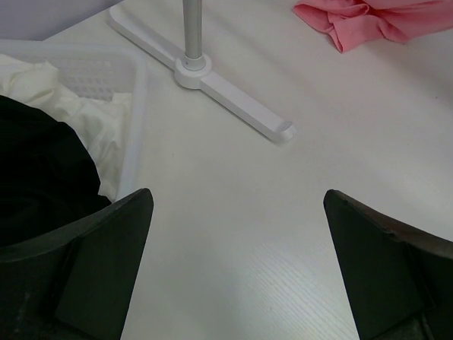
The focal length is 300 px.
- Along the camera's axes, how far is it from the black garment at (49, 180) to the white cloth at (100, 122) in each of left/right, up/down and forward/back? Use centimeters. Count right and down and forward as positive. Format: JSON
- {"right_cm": 1.6, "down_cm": -6.0, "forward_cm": 6.3}
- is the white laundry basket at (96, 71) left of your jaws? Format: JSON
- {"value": true}
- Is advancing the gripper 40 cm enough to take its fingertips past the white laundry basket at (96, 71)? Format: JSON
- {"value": true}
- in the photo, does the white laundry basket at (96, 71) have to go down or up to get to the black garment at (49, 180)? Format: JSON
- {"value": "down"}
